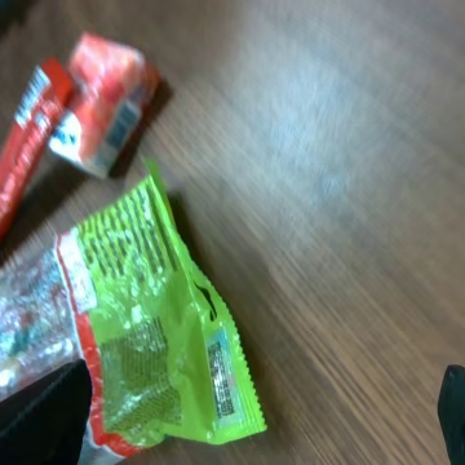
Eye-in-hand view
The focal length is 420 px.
1. can you tell me if the green snack bag at column 111, row 302 is down or up from the long red snack packet at column 52, row 89 in the picture?
down
2. what side of the gripper is the green snack bag at column 111, row 302 on, horizontally speaking, in this image?
left
3. Which side should the gripper move toward to increase its distance from the long red snack packet at column 52, row 89?
right
